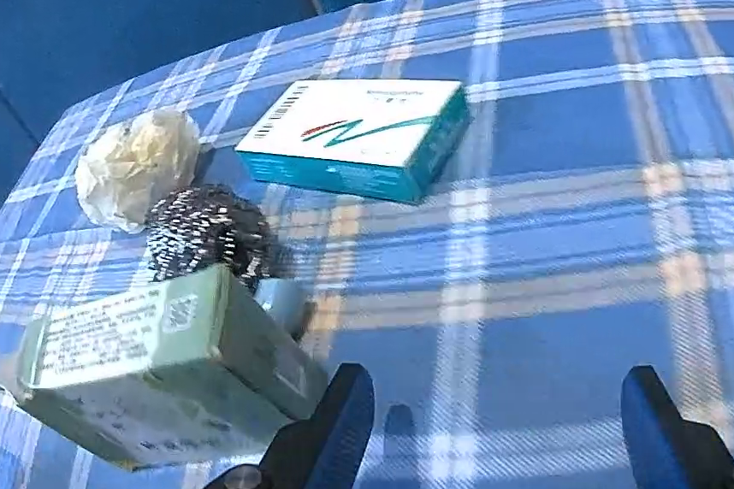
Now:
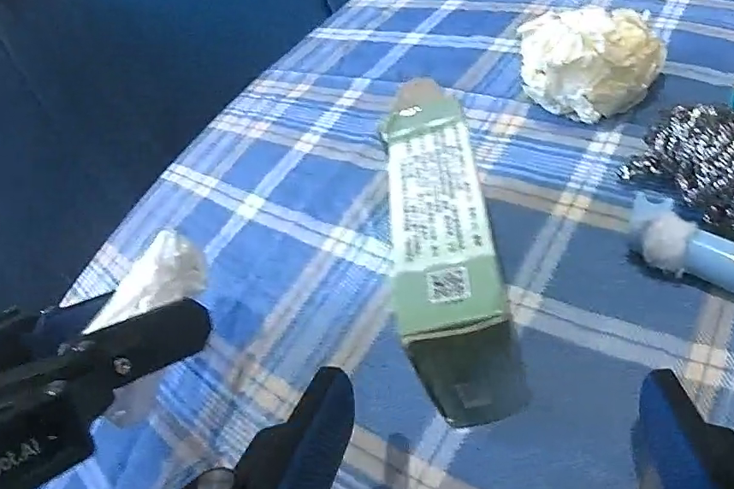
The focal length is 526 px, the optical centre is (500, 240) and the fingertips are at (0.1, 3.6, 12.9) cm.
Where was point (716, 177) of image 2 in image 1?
[165, 268]
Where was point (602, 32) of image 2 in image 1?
[105, 155]
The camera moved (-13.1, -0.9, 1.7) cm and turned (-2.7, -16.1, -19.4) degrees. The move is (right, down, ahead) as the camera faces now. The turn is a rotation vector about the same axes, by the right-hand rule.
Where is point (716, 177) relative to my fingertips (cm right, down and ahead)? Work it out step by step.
In image 1: (165, 268)
Lens distortion: too large to triangulate
Estimated depth: about 15.8 cm
Right of the camera: about 6.9 cm
Down from the camera: about -2.0 cm
Offset = (right, down, depth) - fingertips = (6.9, -2.0, 15.8) - (0.1, 3.6, 12.9) = (6.8, -5.6, 2.9) cm
Would closing now pinch that exact spot? no
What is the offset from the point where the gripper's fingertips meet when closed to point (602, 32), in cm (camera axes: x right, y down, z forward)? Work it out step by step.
In image 1: (105, 155)
Lens distortion: too large to triangulate
Estimated depth: about 19.3 cm
Right of the camera: about 4.0 cm
Down from the camera: about -8.2 cm
Offset = (right, down, depth) - fingertips = (4.0, -8.2, 19.3) - (0.1, 3.6, 12.9) = (3.9, -11.8, 6.4) cm
Would closing now pinch that exact spot? no
